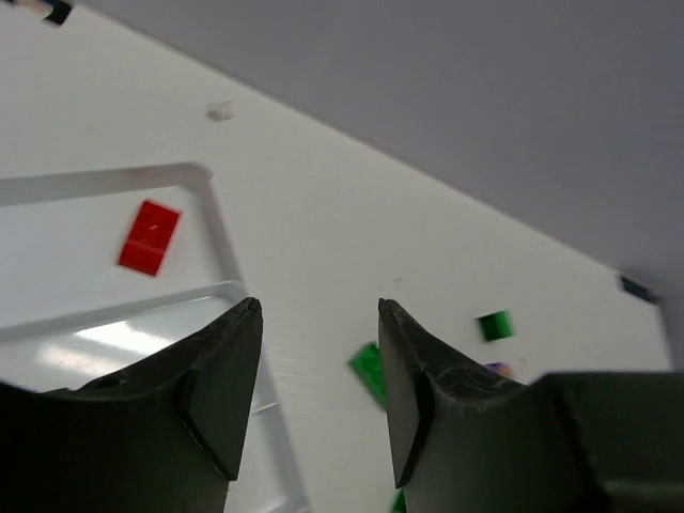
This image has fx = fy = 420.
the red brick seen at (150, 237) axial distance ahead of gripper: 0.141 meters.
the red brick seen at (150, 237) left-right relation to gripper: Left.
